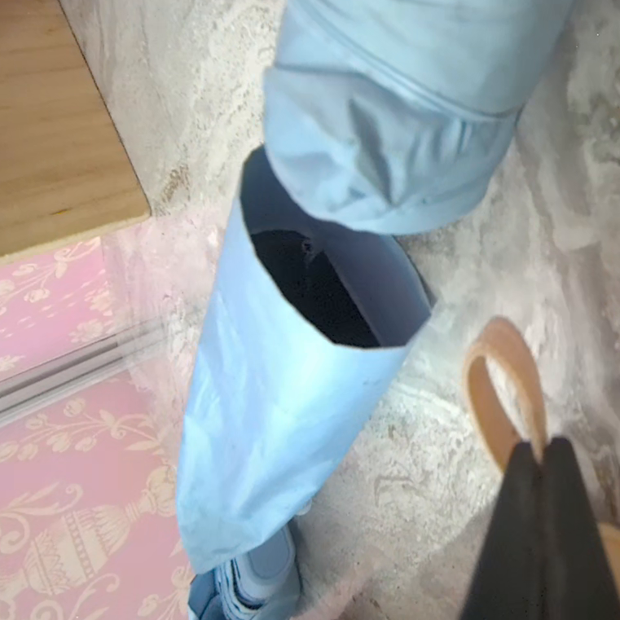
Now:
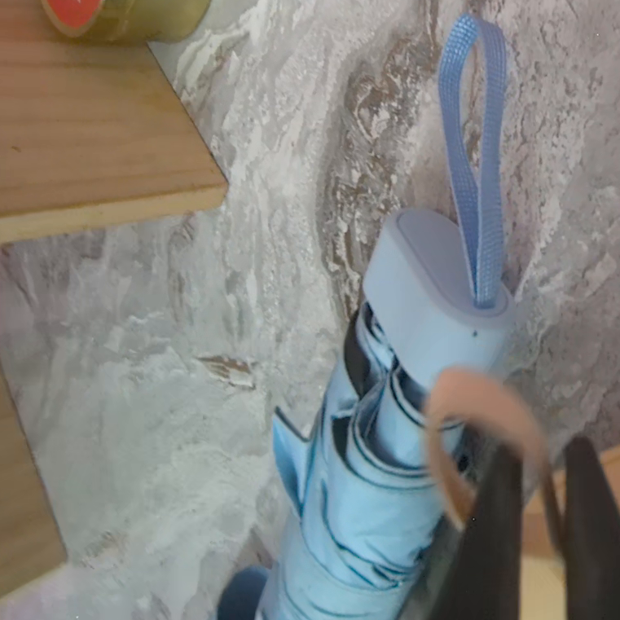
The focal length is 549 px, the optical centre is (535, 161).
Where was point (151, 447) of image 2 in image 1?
[190, 42]
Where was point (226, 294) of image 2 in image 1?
out of view
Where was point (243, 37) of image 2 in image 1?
out of view
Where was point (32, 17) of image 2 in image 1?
out of view
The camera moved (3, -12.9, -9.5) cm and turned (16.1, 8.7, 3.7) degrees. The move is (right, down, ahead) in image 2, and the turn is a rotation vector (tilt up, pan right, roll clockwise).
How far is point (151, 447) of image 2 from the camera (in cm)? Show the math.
Same point in image 1: (190, 42)
Lens distortion: small, but non-square pixels can throw off triangulation
Depth by eye ≈ 32.3 cm
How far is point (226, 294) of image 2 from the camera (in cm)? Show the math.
Same point in image 1: out of view, so can't triangulate
Depth by eye ≈ 26.3 cm
